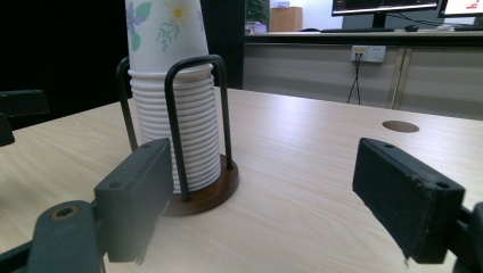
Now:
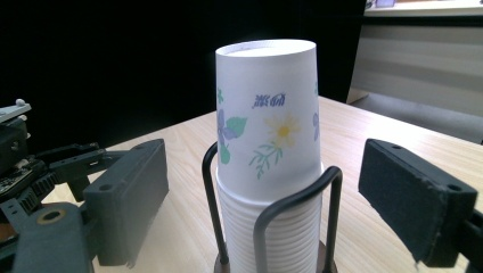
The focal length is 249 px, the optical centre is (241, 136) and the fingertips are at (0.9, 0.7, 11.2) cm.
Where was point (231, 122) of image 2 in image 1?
[139, 8]
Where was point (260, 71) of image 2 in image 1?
out of view
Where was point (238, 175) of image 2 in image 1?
[148, 53]
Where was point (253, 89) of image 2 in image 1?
out of view
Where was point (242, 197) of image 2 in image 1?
[152, 72]
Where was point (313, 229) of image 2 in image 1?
[211, 109]
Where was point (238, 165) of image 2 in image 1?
[147, 43]
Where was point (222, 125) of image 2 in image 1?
[132, 15]
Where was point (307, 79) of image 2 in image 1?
out of view
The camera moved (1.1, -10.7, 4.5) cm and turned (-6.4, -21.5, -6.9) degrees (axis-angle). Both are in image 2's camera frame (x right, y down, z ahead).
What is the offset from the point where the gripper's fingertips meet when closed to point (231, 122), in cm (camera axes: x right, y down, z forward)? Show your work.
In image 1: (139, 8)
Lens distortion: small
With the camera's turn undone = (139, 8) rotated by (6.4, 21.5, 6.9) degrees = (252, -25)
Disparity in y = -25 - 122 = -147 px
Pixels from centre = -25 - 136 = -161 px
Depth = (focal length * move down - pixels from centre * move ahead) / disparity = (249 * (-10.7) - (-161) * 4.5) / (-147) = (-2664.3 - (-724.5)) / (-147) = -1939.8 / (-147) = 13.2 cm
Right of the camera = (x - centre x) * depth / focal length = (231 - 241) * 13.2 / 249 = -0.5 cm
Down from the camera = (y - centre y) * depth / focal length = (122 - 136) * 13.2 / 249 = -0.7 cm
Offset = (right, down, depth) - fingertips = (-0.5, -0.7, 13.2) - (0.9, 0.7, 11.2) = (-1.4, -1.4, 2.0) cm
Would closing now pinch that exact spot? no
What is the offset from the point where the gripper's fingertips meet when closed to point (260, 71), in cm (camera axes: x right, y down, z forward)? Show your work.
In image 1: out of view, so can't triangulate
Depth by eye: about 11.3 cm
Right of the camera = (x - centre x) * depth / focal length = (260 - 241) * 11.3 / 249 = 0.9 cm
Down from the camera = (y - centre y) * depth / focal length = (71 - 136) * 11.3 / 249 = -2.9 cm
Offset = (right, down, depth) - fingertips = (0.9, -2.9, 11.3) - (0.9, 0.7, 11.2) = (0.0, -3.6, 0.1) cm
Would closing now pinch that exact spot? no
